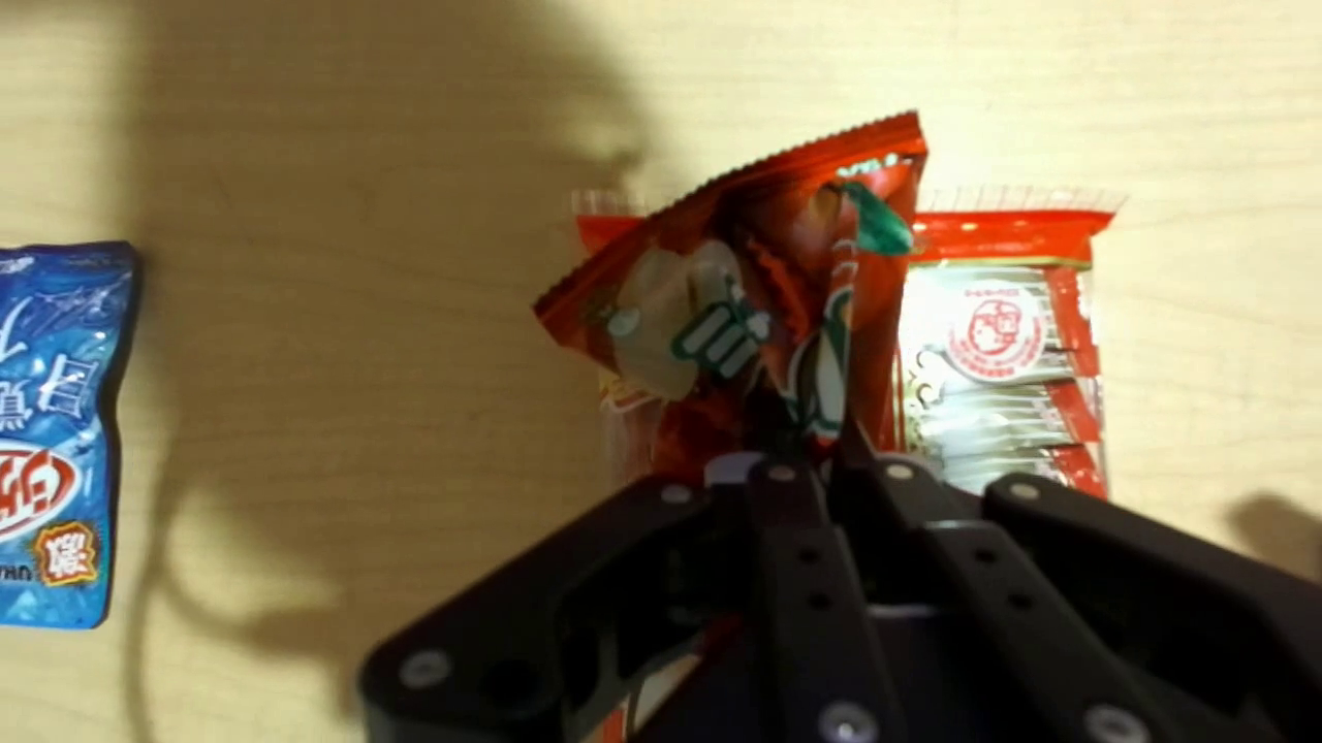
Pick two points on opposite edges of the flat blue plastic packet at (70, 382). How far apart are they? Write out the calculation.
True size: about 12.1 cm
Opposite edges: (70, 246), (70, 630)
Size in the image = 630 - 246 = 384 px
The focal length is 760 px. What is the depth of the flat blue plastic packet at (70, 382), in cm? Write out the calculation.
Depth = focal length * true size / size in the image = 760 * 12.1 / 384 = 23.9 cm
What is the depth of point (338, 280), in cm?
24.1
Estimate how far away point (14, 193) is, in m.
0.25
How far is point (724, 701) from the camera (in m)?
0.08
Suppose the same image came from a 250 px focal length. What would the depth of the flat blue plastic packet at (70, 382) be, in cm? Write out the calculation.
Depth = focal length * true size / size in the image = 250 * 12.1 / 384 = 7.9 cm
